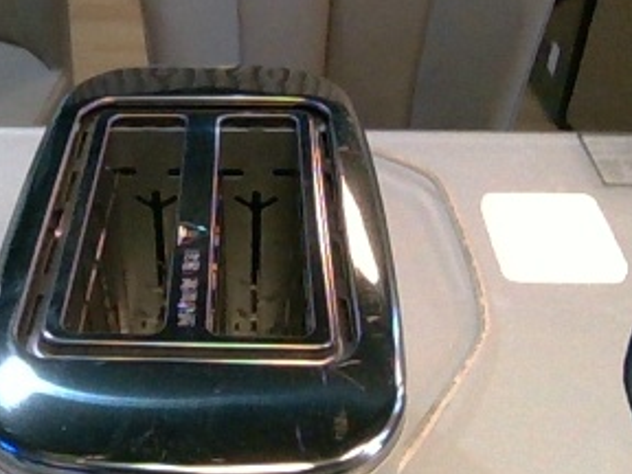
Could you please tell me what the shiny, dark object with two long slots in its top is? A toaster
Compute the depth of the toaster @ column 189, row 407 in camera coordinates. 28.5 centimeters
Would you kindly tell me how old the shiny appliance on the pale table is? Can't tell from the photo
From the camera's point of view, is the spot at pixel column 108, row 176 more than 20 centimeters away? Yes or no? yes
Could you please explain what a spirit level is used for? A spirit level is used to check whether a surface is perfectly horizontal or vertical.
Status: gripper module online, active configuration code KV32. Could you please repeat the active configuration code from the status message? The active configuration code is KV32.
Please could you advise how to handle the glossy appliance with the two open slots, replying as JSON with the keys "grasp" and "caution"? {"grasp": "hold the outer sides of the body firmly", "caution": "make sure it is unplugged and cool, and keep out of the slots"}
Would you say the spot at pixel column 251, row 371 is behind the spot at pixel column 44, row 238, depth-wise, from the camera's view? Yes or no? no
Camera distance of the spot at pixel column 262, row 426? 28.4 centimeters
